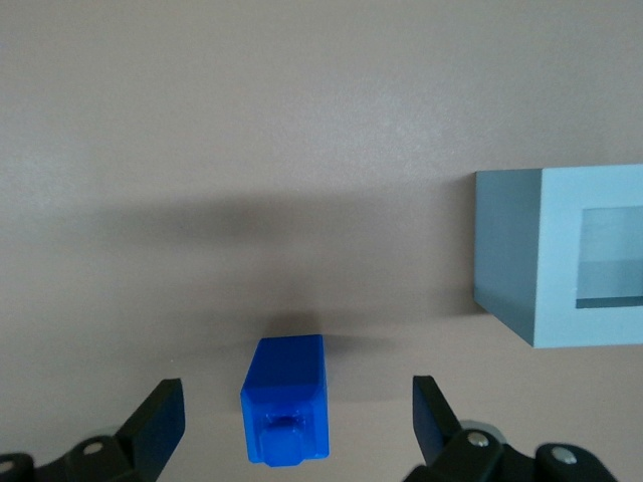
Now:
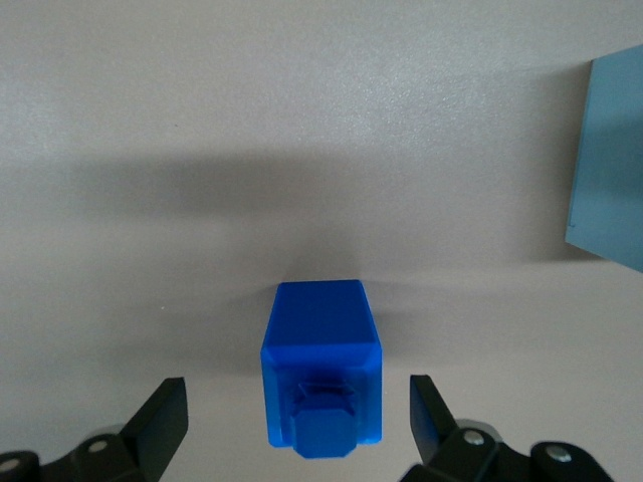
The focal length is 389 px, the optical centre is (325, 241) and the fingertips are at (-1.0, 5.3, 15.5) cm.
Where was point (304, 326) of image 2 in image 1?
[274, 373]
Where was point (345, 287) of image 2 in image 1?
[308, 341]
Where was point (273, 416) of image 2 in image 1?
[250, 439]
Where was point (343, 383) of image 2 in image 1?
[297, 413]
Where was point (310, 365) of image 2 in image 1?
[276, 400]
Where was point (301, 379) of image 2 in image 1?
[269, 411]
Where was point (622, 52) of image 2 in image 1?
[497, 170]
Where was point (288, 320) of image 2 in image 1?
[263, 368]
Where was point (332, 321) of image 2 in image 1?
[294, 369]
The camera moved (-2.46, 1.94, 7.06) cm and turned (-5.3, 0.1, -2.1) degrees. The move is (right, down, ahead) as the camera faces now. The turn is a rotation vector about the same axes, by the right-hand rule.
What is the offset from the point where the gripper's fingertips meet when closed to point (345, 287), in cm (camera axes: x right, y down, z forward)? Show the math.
In image 1: (308, 341)
Lens distortion: small
Without the rotation = (308, 341) rotated by (5.3, -0.1, 2.1) degrees = (305, 303)
Disparity in x = 305 − 345 = -40 px
Pixels from centre = 305 − 325 = -20 px
Depth = (focal length × move right − pixels from centre × move ahead) / disparity = (389 × (-2.46) − (-20) × 7.06) / (-40) = (-956.94 − (-141.2)) / (-40) = -815.74 / (-40) = 20.4 cm
Right of the camera = (x − centre x) × depth / focal length = (345 − 325) × 20.4 / 389 = 1.0 cm
Down from the camera = (y − centre y) × depth / focal length = (287 − 241) × 20.4 / 389 = 2.4 cm
From the fingertips = (right, down, depth) − fingertips = (1.0, 2.4, 20.4) − (-1.0, 5.3, 15.5) = (2.0, -2.9, 4.9) cm
Between the fingers? no
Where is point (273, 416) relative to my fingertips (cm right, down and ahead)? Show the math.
In image 1: (250, 439)
Lens distortion: small
Without the rotation = (250, 439) rotated by (5.3, -0.1, 2.1) degrees = (246, 393)
Disparity in x = 246 − 273 = -27 px
Pixels from centre = 246 − 325 = -79 px
Depth = (focal length × move right − pixels from centre × move ahead) / disparity = (389 × (-2.46) − (-79) × 7.06) / (-27) = (-956.94 − (-557.74)) / (-27) = -399.2 / (-27) = 14.8 cm
Right of the camera = (x − centre x) × depth / focal length = (273 − 325) × 14.8 / 389 = -2.0 cm
Down from the camera = (y − centre y) × depth / focal length = (416 − 241) × 14.8 / 389 = 6.7 cm
From the fingertips = (right, down, depth) − fingertips = (-2.0, 6.7, 14.8) − (-1.0, 5.3, 15.5) = (-1.0, 1.4, -0.7) cm
Between the fingers? maybe
